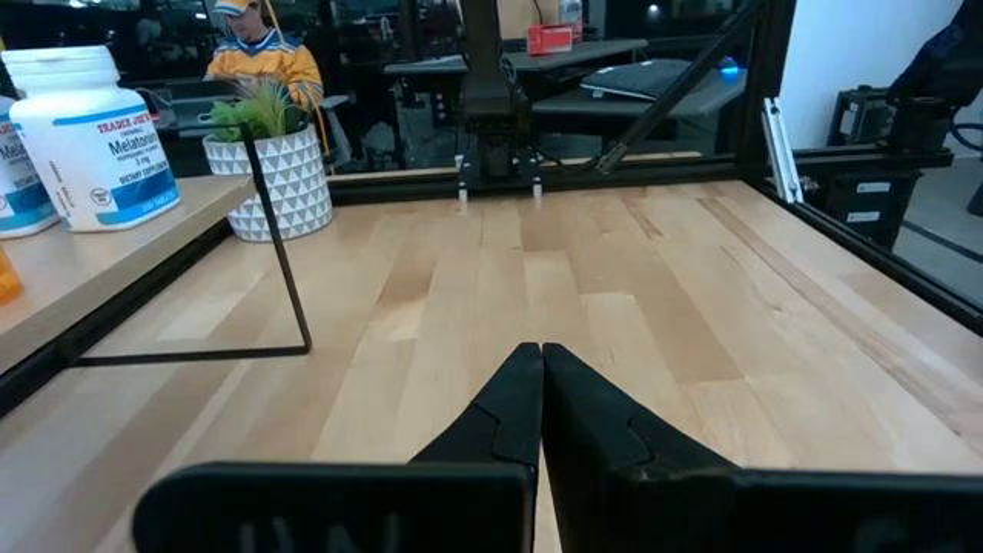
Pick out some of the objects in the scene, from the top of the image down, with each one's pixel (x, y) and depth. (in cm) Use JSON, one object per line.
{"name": "red box", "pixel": [542, 39], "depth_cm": 116.6}
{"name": "white pill bottle", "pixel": [92, 143], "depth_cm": 22.8}
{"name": "green potted plant", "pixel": [287, 148], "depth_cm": 58.4}
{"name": "white geometric plant pot", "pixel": [295, 177], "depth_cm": 60.4}
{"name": "white pill bottle", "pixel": [26, 209], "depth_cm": 24.7}
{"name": "wooden shelf", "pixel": [66, 275], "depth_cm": 20.5}
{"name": "orange bottle", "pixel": [11, 286], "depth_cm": 18.9}

